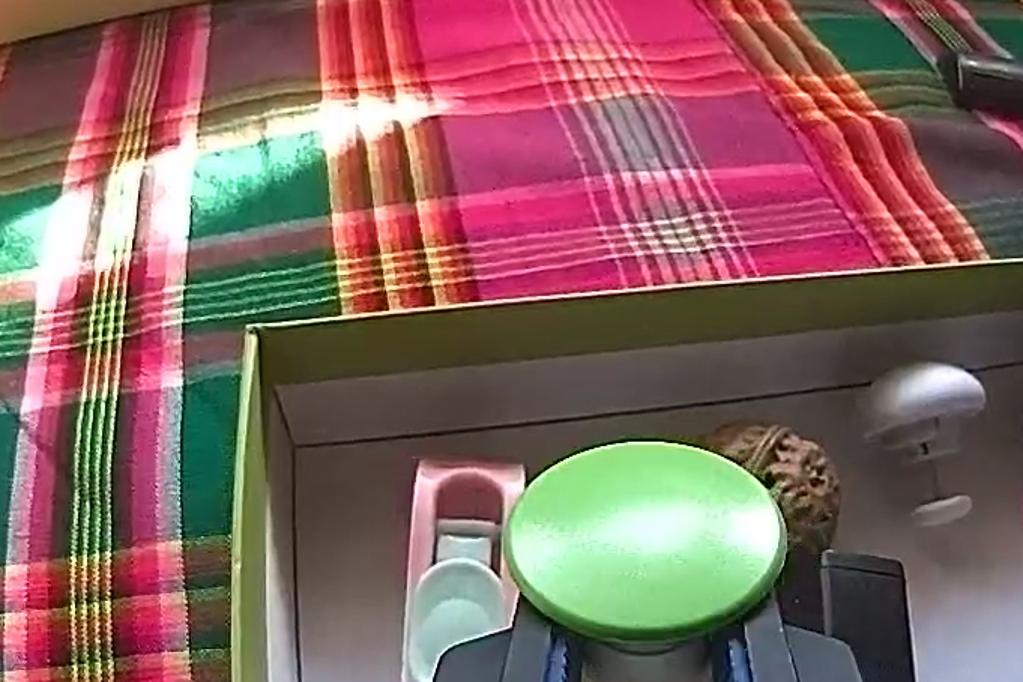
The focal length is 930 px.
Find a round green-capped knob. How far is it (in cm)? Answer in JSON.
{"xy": [627, 541], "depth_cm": 10.6}
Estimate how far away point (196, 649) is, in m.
0.141
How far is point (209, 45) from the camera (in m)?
0.258
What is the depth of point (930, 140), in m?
0.257
